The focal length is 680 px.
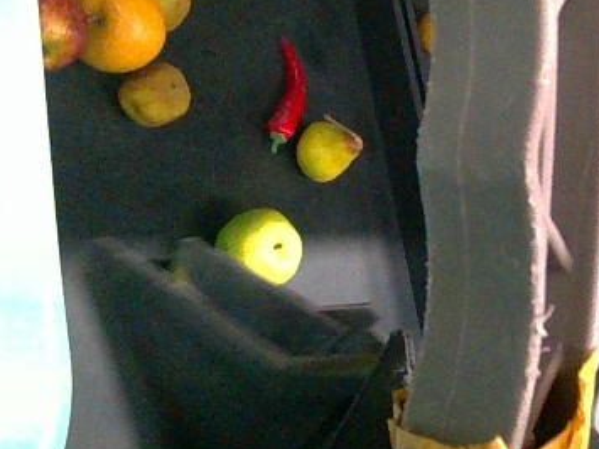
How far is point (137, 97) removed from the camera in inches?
24.15

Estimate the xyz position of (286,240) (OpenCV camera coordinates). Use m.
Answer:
(-0.012, 0.015, 0.674)

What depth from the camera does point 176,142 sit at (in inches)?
26.53

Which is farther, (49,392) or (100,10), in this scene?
(100,10)

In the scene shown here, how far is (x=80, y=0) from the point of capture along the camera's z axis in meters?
0.548

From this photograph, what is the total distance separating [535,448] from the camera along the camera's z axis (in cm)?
6.0

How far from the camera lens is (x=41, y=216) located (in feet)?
0.763

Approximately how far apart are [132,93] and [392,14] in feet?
1.799

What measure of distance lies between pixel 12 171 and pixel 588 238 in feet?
0.679

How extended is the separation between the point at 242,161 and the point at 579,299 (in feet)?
2.259

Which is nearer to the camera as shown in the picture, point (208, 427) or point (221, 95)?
point (208, 427)

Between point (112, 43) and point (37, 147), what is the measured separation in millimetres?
372

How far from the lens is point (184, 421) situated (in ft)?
0.395

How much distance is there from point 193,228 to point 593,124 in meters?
0.621

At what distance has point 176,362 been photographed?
0.405ft

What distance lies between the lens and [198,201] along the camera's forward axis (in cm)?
68.1

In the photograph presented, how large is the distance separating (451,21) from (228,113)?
2.286 feet

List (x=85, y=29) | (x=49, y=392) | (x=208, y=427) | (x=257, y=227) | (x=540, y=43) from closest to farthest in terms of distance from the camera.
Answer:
(x=540, y=43)
(x=208, y=427)
(x=49, y=392)
(x=85, y=29)
(x=257, y=227)

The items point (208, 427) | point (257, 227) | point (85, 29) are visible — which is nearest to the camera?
point (208, 427)

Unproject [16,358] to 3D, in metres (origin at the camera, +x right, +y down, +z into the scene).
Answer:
(-0.093, 0.044, 0.237)

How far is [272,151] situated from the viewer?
2.583ft

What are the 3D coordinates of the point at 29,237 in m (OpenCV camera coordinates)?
(-0.088, 0.004, 0.234)

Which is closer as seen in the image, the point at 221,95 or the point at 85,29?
the point at 85,29
